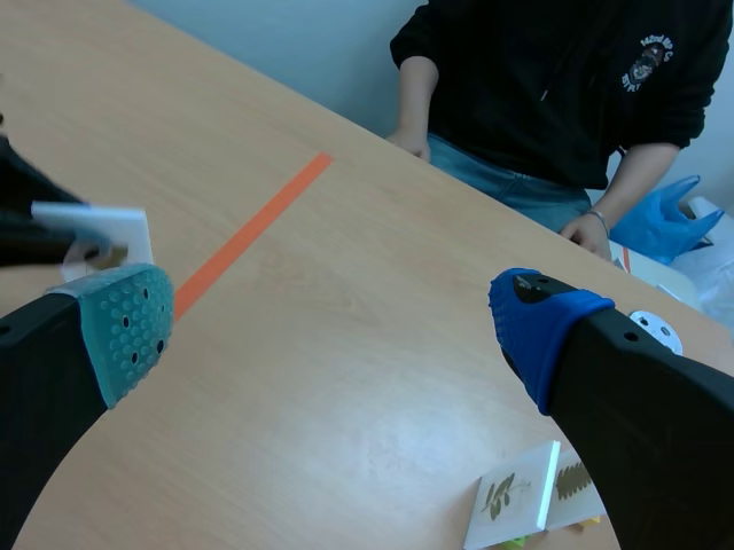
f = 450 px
i need the depth for pixel x=680, y=109
a. 79.0 centimetres
b. 25.2 centimetres
c. 44.6 centimetres
-> a
I'd like the distance from the camera to pixel x=197, y=517.
a. 62.1 centimetres
b. 30.3 centimetres
-> b
Of pixel x=297, y=224 and pixel x=697, y=306, is the latter farther from the camera?
a. No
b. Yes
-> b
What's the range from the camera to pixel x=155, y=508?
a. 16.4 centimetres
b. 54.6 centimetres
c. 99.8 centimetres
d. 29.9 centimetres
-> d
Depth estimate for pixel x=604, y=444, please.
a. 36.3 centimetres
b. 8.1 centimetres
c. 22.0 centimetres
d. 13.3 centimetres
-> b
Kindly provide the distance between pixel x=697, y=306 and pixel x=680, y=109.
a. 104.0 centimetres
b. 59.2 centimetres
c. 182.6 centimetres
d. 33.7 centimetres
-> a
Estimate depth: pixel x=414, y=78.
a. 134.0 centimetres
b. 225.4 centimetres
c. 79.7 centimetres
-> c
Could you work out the distance between pixel x=155, y=508 and pixel x=197, y=517?
a. 2.9 centimetres
b. 21.8 centimetres
c. 5.6 centimetres
d. 11.1 centimetres
-> a
